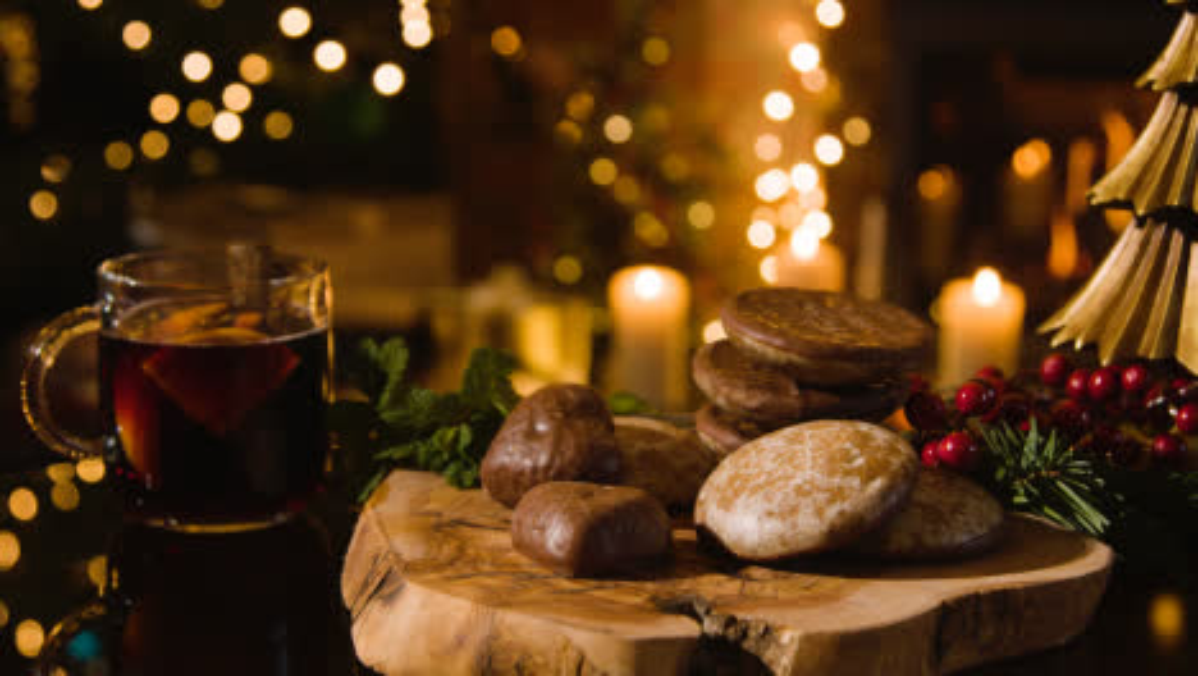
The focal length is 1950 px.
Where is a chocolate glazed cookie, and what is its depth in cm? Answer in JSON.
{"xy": [825, 334], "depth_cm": 68.5}
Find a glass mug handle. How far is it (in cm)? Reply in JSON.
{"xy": [39, 375], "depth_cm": 70.9}
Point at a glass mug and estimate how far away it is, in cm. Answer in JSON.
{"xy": [203, 385], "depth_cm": 68.8}
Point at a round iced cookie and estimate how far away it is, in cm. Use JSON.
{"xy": [807, 490], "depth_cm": 62.6}
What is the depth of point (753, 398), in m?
0.677
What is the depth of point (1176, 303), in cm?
73.4
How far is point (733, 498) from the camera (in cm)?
64.0
